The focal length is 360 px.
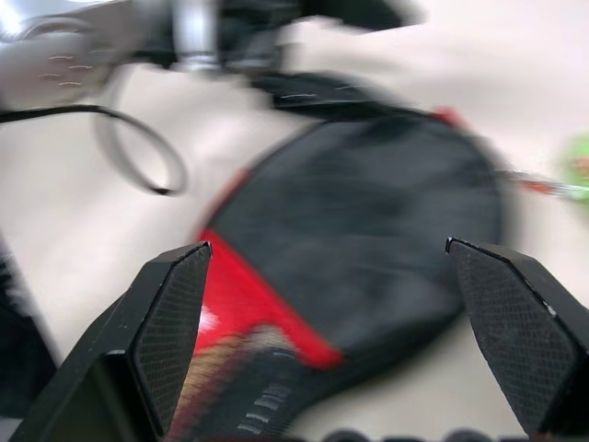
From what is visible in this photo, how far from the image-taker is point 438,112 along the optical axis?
0.823ft

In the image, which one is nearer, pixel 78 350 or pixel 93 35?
pixel 78 350

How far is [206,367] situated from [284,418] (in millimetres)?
48

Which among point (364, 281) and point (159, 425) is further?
point (364, 281)

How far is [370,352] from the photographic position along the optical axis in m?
0.17

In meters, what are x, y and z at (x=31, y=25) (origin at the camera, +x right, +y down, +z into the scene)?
(-0.125, -0.095, 0.172)

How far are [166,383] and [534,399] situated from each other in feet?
0.23

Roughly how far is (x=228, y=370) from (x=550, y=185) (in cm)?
20.8

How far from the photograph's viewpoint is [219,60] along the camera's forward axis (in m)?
0.21

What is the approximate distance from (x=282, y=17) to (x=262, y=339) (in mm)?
175

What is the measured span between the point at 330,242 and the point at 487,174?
0.10 metres

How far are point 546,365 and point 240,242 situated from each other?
18.4 cm

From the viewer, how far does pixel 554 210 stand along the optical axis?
199 mm

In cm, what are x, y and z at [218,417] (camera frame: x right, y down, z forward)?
(-3.4, 9.4, 17.1)

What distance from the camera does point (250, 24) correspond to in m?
0.20

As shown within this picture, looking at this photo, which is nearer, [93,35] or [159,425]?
[159,425]

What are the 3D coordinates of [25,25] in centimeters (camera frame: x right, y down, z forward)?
(-12.7, -9.4, 17.1)

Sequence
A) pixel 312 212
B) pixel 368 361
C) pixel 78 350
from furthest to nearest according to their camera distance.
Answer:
1. pixel 312 212
2. pixel 368 361
3. pixel 78 350

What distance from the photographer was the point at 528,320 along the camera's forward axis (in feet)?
0.23

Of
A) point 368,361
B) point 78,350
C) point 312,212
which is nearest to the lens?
point 78,350

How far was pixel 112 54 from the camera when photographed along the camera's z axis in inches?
8.09

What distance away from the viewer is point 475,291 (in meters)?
0.09

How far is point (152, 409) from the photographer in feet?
0.21
